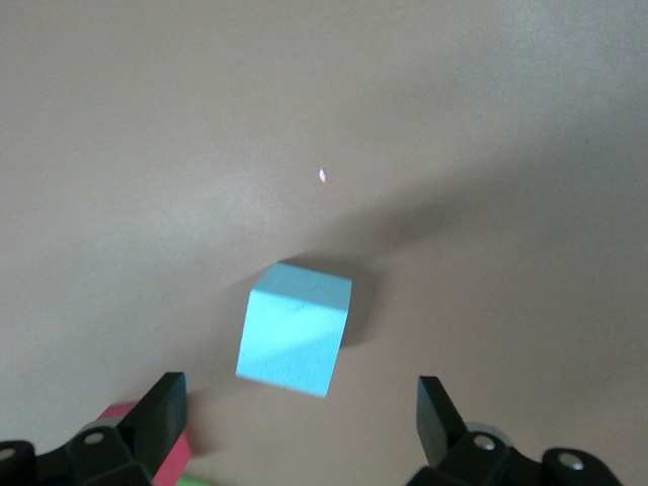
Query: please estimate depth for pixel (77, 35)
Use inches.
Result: 10.5
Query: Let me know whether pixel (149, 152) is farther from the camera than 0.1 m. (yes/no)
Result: yes
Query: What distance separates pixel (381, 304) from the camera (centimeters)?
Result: 29.4
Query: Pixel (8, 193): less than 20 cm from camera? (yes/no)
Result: no
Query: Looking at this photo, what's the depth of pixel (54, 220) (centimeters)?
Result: 29.9
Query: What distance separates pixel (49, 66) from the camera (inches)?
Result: 10.7
